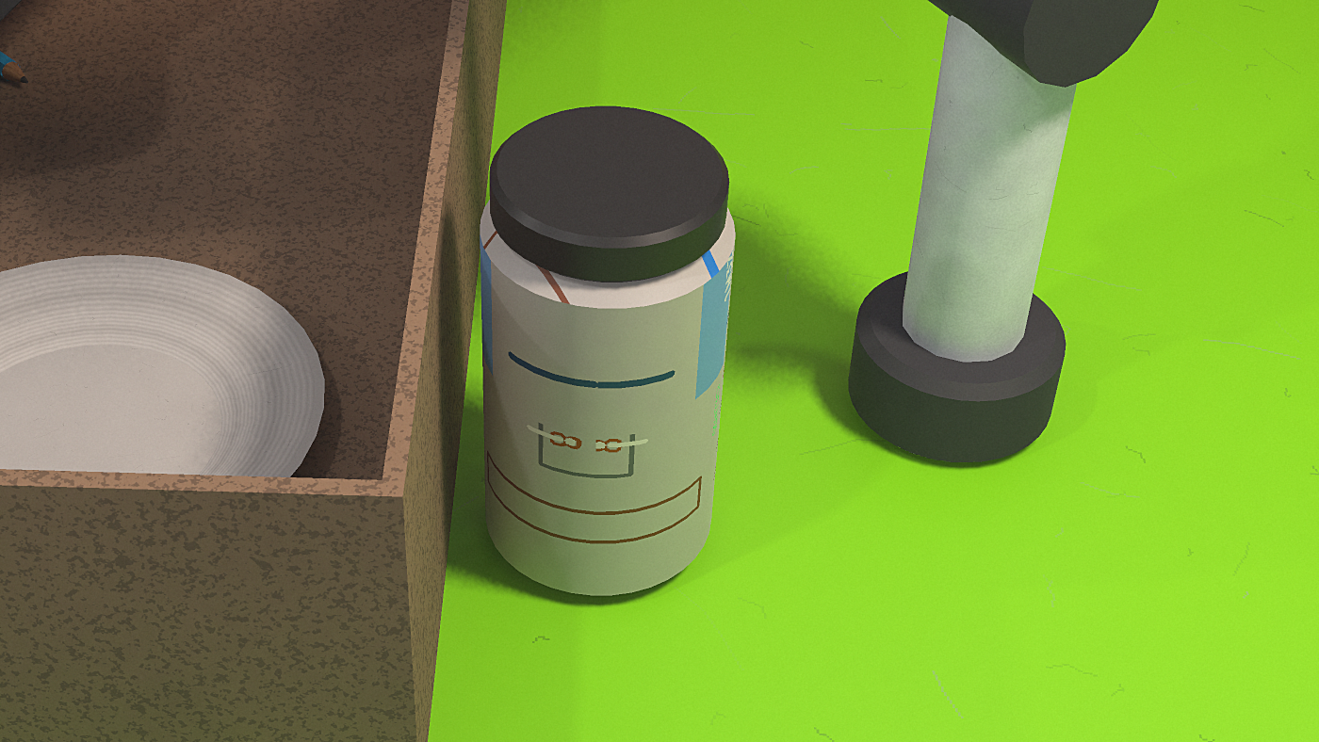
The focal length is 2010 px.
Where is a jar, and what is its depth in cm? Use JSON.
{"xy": [603, 346], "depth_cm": 54.2}
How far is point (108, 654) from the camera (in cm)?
51.1
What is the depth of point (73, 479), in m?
0.474
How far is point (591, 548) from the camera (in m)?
0.594
